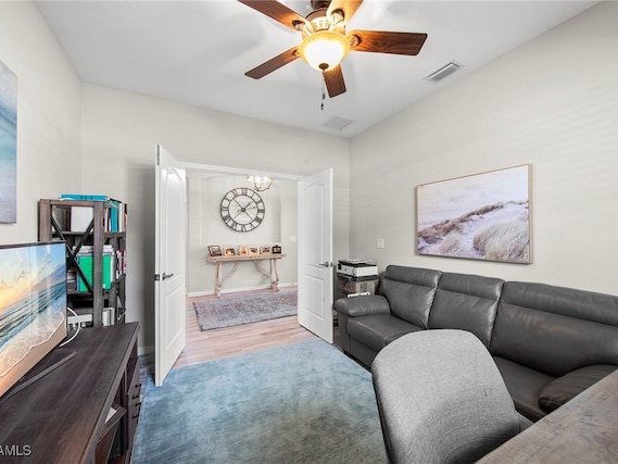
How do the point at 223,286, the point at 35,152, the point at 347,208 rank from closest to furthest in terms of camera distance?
1. the point at 35,152
2. the point at 347,208
3. the point at 223,286

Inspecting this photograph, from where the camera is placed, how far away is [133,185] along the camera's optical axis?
266 centimetres

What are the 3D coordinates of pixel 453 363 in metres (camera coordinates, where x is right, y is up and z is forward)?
(0.48, -0.43, 0.86)

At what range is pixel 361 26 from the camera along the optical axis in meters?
1.85

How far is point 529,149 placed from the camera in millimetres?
2050

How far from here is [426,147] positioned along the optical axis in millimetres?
2834

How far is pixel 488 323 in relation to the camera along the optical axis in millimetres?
2018

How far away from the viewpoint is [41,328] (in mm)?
1082

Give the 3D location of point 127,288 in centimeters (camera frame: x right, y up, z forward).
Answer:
(-185, -57, 259)

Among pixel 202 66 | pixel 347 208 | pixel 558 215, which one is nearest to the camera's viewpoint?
pixel 558 215

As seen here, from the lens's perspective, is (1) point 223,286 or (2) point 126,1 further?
(1) point 223,286

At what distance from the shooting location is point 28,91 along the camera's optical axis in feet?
4.93

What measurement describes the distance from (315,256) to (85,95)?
2.94 m

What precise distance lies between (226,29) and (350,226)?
9.26ft

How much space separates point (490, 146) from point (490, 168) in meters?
0.20

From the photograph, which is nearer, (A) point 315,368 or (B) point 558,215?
(B) point 558,215

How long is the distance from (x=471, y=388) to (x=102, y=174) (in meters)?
3.28

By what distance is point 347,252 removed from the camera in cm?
399

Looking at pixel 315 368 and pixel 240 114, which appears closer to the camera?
pixel 315 368

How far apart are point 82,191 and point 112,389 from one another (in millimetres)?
2270

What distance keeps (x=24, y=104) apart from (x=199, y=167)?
151 centimetres

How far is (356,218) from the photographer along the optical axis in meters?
3.84

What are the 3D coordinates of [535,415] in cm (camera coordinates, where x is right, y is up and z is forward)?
(112, -91, 130)
